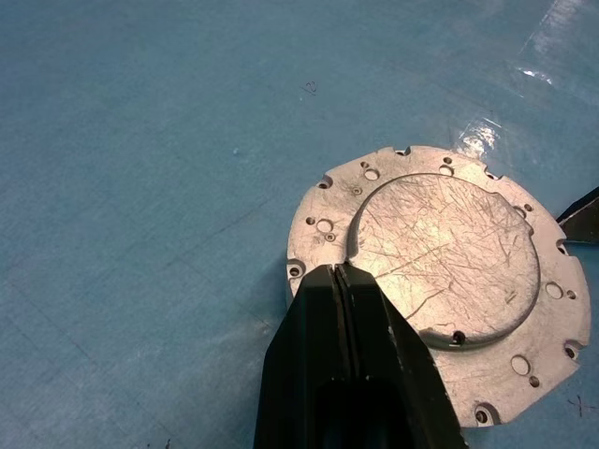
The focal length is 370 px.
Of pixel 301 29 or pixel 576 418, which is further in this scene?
pixel 301 29

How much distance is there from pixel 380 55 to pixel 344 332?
0.21 metres

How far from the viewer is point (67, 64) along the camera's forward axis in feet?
0.62

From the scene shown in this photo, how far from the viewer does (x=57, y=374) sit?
11.9 cm

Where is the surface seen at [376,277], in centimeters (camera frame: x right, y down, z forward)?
(2.2, 1.4, 10.4)

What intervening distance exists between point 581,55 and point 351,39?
0.17 m

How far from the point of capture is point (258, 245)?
0.15 m

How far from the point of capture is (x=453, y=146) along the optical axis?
19.7cm

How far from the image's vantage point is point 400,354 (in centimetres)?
6.5

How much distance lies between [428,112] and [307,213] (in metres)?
0.13

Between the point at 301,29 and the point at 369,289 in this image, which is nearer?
the point at 369,289

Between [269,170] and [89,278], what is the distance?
8.6cm

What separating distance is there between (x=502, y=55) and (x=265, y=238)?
21.3 cm

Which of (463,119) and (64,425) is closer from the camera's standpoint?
(64,425)

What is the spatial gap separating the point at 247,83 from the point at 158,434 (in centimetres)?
16.7

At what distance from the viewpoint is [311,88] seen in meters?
0.20

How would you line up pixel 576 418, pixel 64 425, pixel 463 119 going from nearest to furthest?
pixel 64 425 → pixel 576 418 → pixel 463 119

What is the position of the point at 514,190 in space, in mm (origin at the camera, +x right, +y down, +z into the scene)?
(73, -13, 123)

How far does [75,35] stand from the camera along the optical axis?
0.20 metres

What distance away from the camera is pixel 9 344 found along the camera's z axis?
12.2 centimetres

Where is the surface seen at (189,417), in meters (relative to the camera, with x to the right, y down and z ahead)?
(-0.036, 0.062, 0.118)

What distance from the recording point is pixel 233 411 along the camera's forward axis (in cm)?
12.1

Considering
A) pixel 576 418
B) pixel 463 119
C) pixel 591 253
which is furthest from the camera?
pixel 463 119
